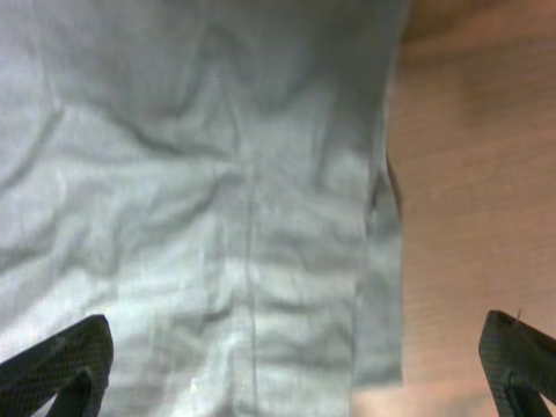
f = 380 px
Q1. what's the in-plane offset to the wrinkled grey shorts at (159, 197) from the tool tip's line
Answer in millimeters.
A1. 54 millimeters to the left / 12 millimeters up

